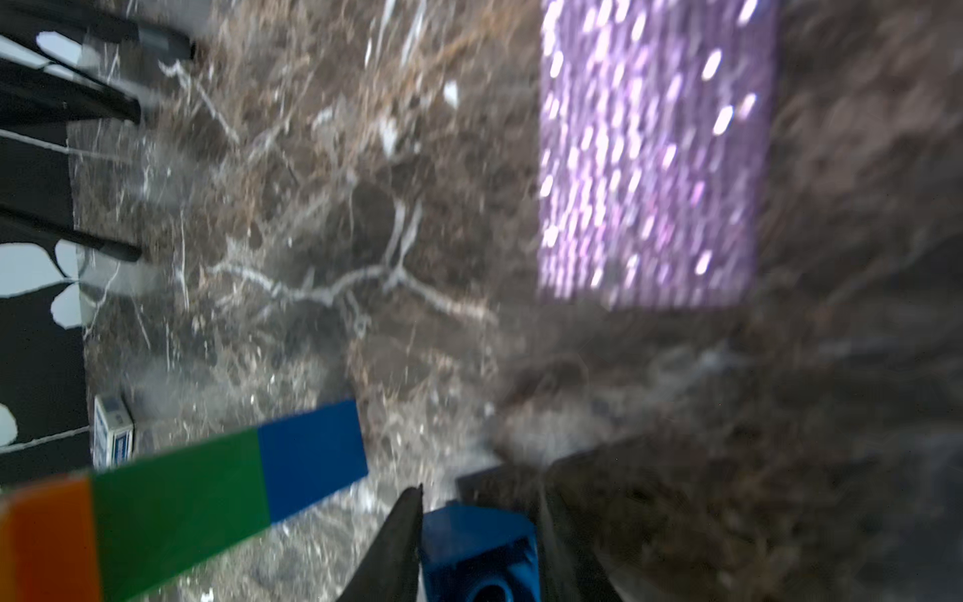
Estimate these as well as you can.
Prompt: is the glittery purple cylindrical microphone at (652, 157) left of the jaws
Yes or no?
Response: no

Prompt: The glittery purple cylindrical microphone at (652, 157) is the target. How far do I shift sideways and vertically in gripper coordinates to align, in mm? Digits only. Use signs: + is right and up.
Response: 40, 82

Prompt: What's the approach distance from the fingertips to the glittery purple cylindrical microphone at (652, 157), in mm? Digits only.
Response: 22

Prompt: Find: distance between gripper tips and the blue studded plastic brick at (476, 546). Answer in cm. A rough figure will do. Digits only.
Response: 1

